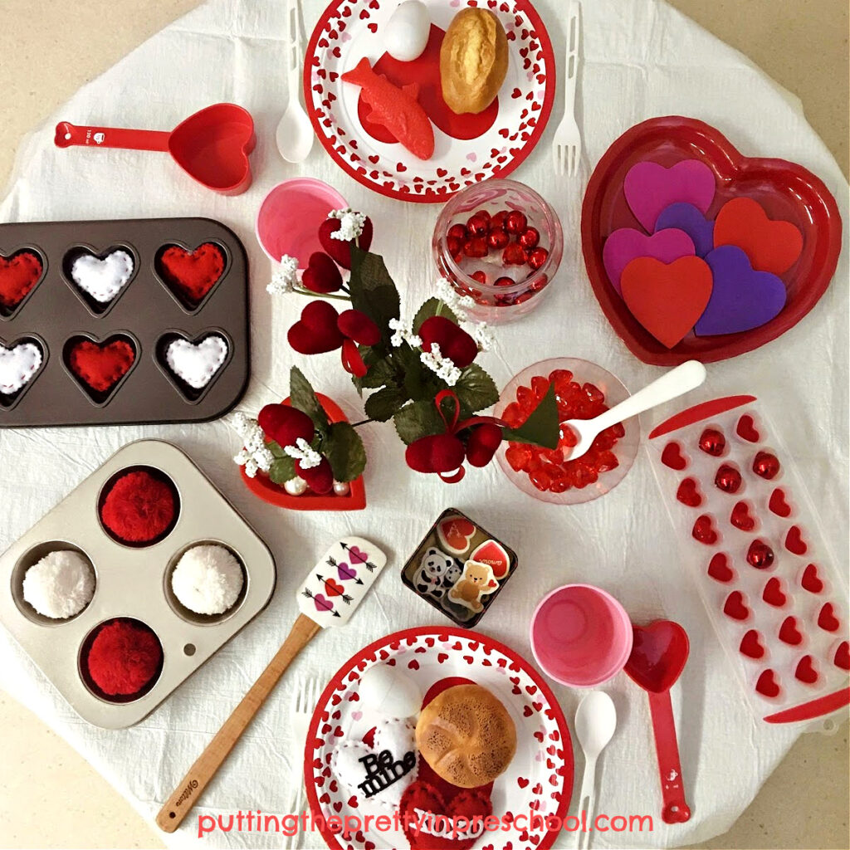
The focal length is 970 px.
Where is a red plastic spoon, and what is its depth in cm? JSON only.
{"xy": [658, 682], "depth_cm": 80.7}
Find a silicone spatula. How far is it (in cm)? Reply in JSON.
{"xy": [317, 613], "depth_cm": 81.5}
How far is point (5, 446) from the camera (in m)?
0.847
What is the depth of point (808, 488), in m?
0.834
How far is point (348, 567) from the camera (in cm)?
81.9
